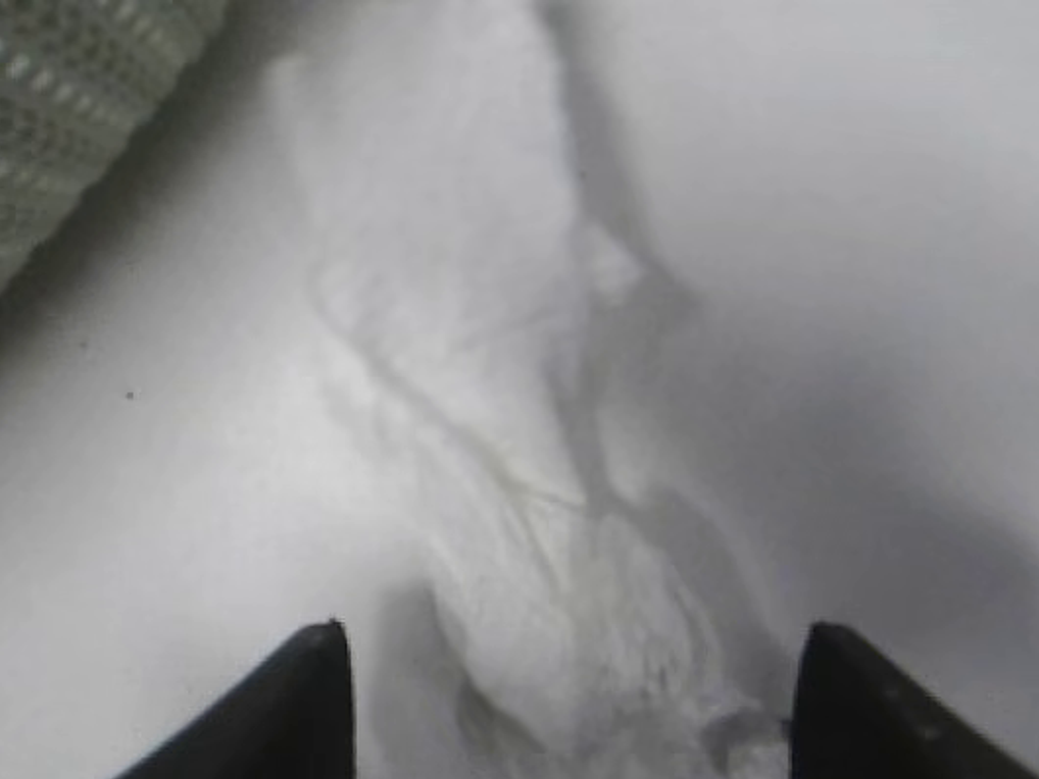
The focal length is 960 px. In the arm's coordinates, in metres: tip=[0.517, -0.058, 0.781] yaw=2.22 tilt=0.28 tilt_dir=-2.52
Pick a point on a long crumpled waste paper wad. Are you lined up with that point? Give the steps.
Long crumpled waste paper wad: pixel (551, 568)
Spot straight below the gripper: (570, 673)
Error right in the picture ≈ -0.003 m
Error up in the picture ≈ 0.013 m
Picture right, in the arm's axes = (cos(yaw), sin(yaw)) = (cos(2.22), sin(2.22)) = (-0.605, 0.797)
Picture up, in the arm's axes = (-sin(yaw), cos(yaw)) = (-0.797, -0.605)
Move = error right * picture right + error up * picture up = -0.003 * (-0.605, 0.797) + 0.013 * (-0.797, -0.605) = (-0.009, -0.010) m
New position = tip + move = (0.517, -0.058) + (-0.009, -0.010) = (0.508, -0.068) m
Distance to move = sqrt((-0.009)^2 + (-0.010)^2) = 0.013 m
Lined up (within 0.02 m)? 0.013 < 0.02, so yes
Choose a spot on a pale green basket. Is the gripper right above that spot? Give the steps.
Pale green basket: pixel (20, 136)
Spot straight below the gripper: (570, 673)
Error right in the picture ≈ -0.060 m
Error up in the picture ≈ 0.066 m
Picture right, in the arm's axes = (cos(yaw), sin(yaw)) = (cos(2.22), sin(2.22)) = (-0.605, 0.797)
Picture up, in the arm's axes = (-sin(yaw), cos(yaw)) = (-0.797, -0.605)
Move = error right * picture right + error up * picture up = -0.060 * (-0.605, 0.797) + 0.066 * (-0.797, -0.605) = (-0.016, -0.088) m
New position = tip + move = (0.517, -0.058) + (-0.016, -0.088) = (0.501, -0.146) m
Distance to move = sqrt((-0.016)^2 + (-0.088)^2) = 0.089 m
Lined up (within 0.02 m)? 0.089 >= 0.02, so no
